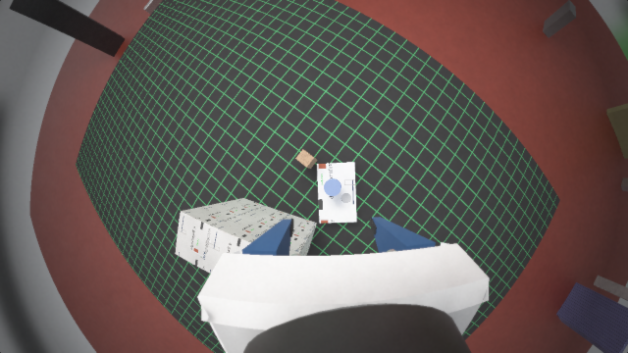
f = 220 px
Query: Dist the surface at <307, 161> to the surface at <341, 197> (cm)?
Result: 10.1
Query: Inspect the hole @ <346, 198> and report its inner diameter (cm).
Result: 2.0
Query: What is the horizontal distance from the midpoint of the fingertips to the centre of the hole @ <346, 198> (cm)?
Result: 1.8
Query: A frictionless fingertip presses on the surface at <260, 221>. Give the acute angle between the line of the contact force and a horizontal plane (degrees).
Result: 0
